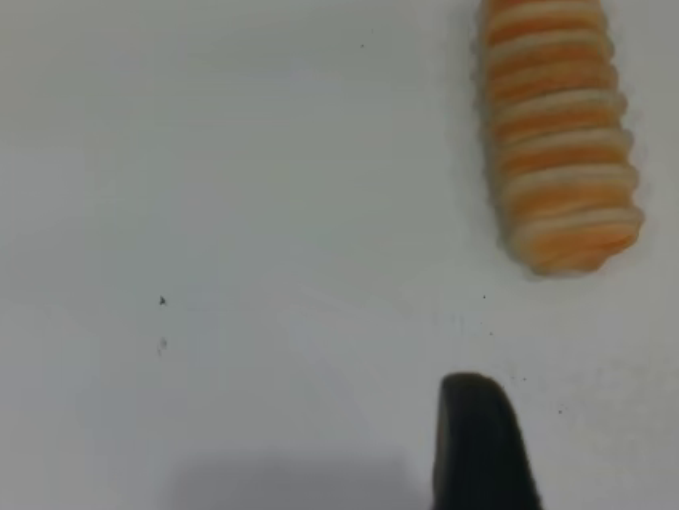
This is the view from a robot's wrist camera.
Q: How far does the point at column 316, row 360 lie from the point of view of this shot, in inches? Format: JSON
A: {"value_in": 18.3}
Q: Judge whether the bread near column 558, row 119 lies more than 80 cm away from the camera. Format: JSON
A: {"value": false}
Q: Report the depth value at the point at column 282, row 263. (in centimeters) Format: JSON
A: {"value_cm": 47.7}
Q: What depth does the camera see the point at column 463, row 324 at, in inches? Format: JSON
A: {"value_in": 18.4}
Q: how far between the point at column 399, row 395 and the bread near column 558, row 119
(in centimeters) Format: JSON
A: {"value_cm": 14.7}
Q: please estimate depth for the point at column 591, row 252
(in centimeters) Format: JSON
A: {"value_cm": 44.3}
